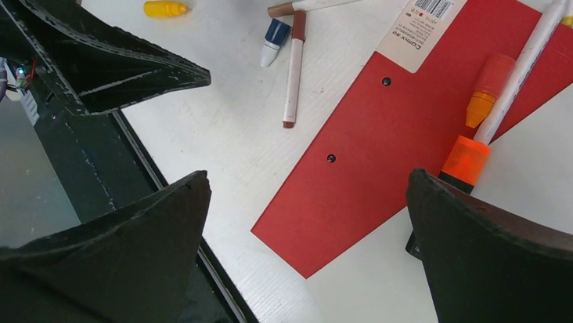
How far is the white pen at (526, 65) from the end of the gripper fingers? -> 21.0 cm
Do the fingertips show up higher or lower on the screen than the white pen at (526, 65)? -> lower
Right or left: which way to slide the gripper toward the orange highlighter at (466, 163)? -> right
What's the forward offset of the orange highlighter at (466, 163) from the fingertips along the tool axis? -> 7.0 cm
